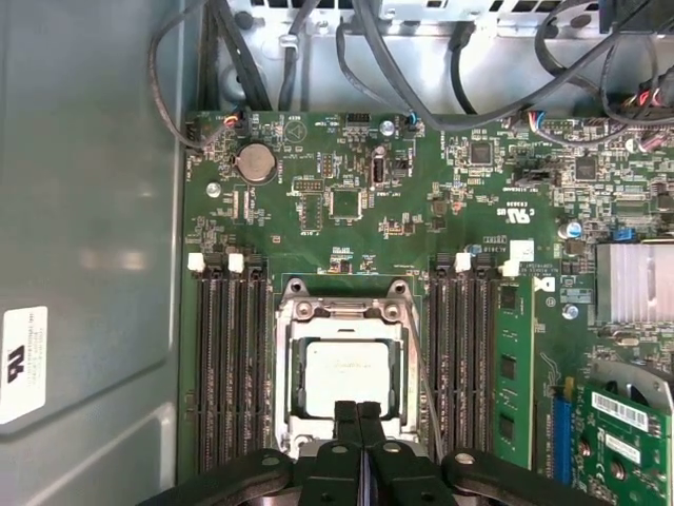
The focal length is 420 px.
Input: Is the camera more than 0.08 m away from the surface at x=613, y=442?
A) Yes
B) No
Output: A
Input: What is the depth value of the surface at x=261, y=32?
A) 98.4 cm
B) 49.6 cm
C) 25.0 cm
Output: C
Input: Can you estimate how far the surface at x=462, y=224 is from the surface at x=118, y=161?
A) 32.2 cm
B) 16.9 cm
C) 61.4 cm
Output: B
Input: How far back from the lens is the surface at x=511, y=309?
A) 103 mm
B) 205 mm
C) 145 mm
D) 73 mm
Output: B
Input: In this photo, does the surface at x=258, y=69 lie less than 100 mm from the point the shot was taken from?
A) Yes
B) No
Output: B
